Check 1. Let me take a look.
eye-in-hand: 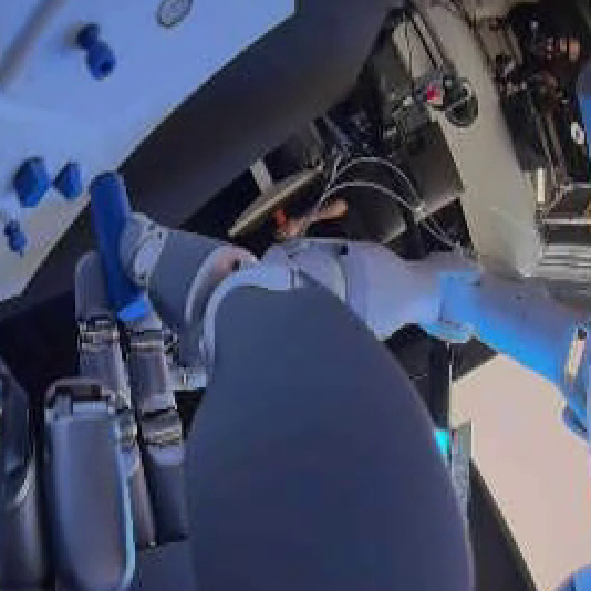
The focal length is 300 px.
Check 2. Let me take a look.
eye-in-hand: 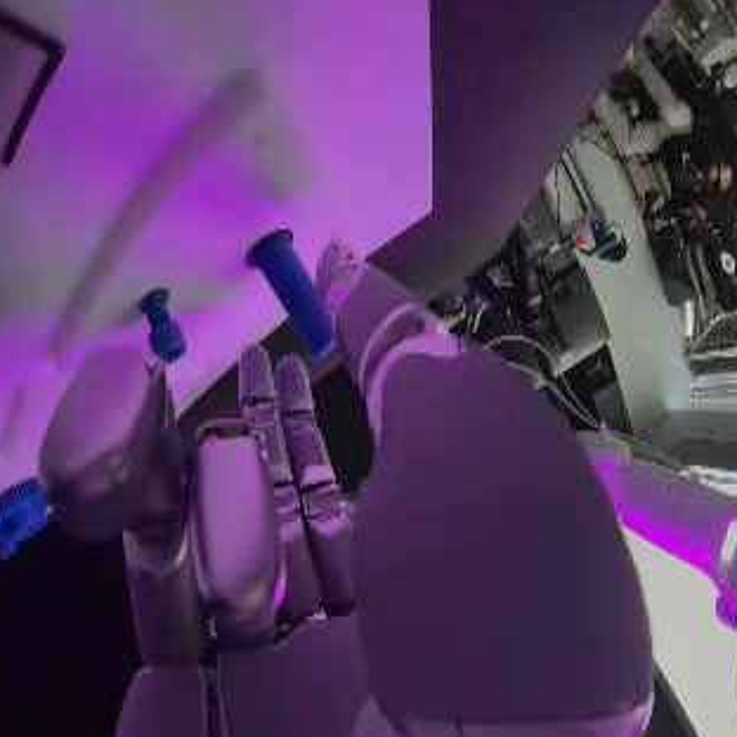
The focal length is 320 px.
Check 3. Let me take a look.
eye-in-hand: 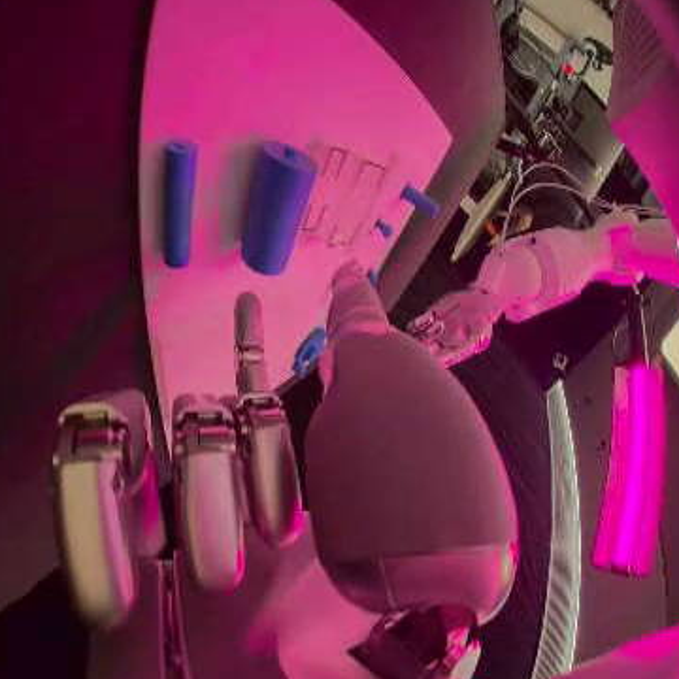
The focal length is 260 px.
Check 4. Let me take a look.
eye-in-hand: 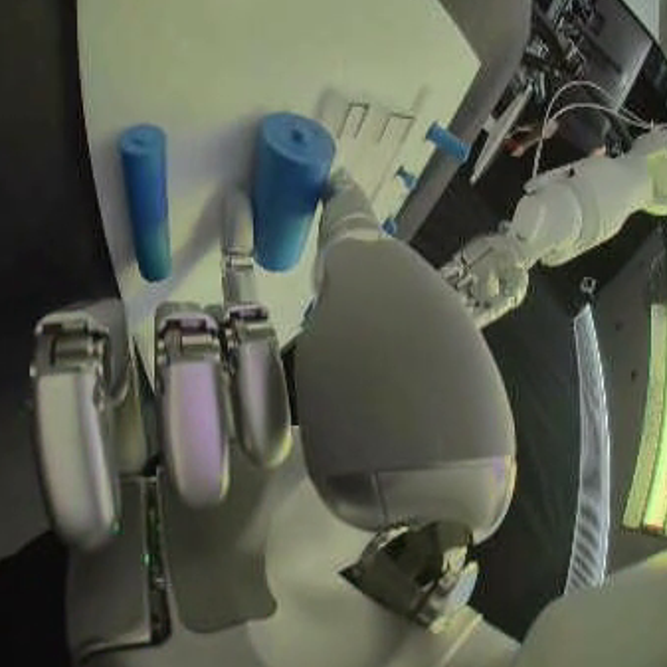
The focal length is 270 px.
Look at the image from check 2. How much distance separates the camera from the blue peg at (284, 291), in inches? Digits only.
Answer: 4.9
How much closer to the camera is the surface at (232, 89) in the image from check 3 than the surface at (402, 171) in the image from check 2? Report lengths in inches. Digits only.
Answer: 2.4
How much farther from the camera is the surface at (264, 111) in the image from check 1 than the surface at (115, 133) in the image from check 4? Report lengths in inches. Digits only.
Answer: 13.8
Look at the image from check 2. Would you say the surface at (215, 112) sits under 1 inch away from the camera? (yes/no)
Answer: no
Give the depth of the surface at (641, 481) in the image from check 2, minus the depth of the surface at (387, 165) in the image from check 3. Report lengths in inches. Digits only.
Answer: 4.6
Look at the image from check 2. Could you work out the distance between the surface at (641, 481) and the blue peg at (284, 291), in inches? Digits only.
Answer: 20.2
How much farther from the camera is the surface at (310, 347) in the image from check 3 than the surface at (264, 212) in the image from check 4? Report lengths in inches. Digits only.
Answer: 10.8
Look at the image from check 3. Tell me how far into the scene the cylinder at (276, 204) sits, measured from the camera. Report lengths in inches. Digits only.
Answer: 4.8
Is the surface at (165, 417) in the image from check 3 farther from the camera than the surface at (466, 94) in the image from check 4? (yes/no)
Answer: no
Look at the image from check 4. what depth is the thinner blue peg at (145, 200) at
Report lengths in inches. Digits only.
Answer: 2.4
